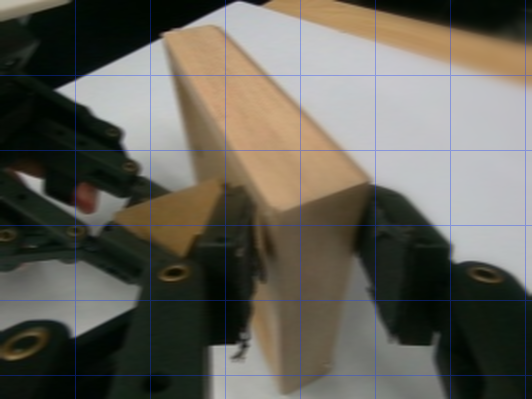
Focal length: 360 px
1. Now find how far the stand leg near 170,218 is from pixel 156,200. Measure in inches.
They're about 0.5 inches apart.
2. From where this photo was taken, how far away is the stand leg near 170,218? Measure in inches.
I'd say 6.4 inches.
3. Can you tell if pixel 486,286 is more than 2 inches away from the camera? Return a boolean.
True
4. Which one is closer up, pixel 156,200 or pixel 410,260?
Closer: pixel 410,260
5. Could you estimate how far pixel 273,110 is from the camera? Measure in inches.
Pixel 273,110 sits about 4.2 inches away.
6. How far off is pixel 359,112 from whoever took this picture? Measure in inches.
Around 11.4 inches.
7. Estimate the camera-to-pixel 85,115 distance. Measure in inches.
Around 7.0 inches.
